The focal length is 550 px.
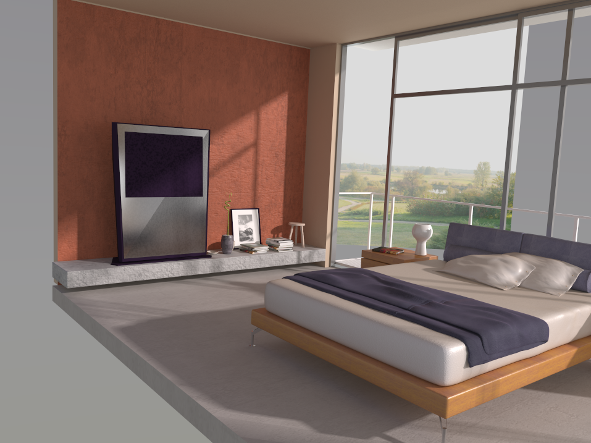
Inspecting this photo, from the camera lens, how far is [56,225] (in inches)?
245

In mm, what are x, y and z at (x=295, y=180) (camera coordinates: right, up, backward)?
(1, 615, -8133)

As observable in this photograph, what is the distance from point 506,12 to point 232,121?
11.8ft

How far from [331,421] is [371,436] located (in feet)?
0.89

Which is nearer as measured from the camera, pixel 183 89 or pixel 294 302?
pixel 294 302

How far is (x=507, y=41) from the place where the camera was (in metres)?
23.7

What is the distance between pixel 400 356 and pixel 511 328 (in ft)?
2.38

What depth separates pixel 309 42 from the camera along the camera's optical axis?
760 cm

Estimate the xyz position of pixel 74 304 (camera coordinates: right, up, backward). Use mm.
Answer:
(-2227, -834, -5560)

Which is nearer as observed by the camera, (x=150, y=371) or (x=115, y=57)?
(x=150, y=371)

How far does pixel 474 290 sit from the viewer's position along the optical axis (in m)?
4.41

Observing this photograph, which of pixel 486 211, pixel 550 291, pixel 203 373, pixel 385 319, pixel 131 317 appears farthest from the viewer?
pixel 486 211

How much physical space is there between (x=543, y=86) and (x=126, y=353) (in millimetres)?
4584

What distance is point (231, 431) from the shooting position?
3.16m

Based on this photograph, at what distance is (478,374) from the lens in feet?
10.8

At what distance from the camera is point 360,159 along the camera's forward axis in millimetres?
24498

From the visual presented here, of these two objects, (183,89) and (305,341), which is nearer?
(305,341)

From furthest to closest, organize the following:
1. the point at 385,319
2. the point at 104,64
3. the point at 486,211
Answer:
the point at 486,211 → the point at 104,64 → the point at 385,319

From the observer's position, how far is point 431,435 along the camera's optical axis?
320 cm

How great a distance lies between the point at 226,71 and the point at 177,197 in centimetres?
189

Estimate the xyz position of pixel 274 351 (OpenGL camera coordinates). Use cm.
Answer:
(-17, -105, -445)

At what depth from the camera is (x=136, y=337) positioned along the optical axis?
182 inches

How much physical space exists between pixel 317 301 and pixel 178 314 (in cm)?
193
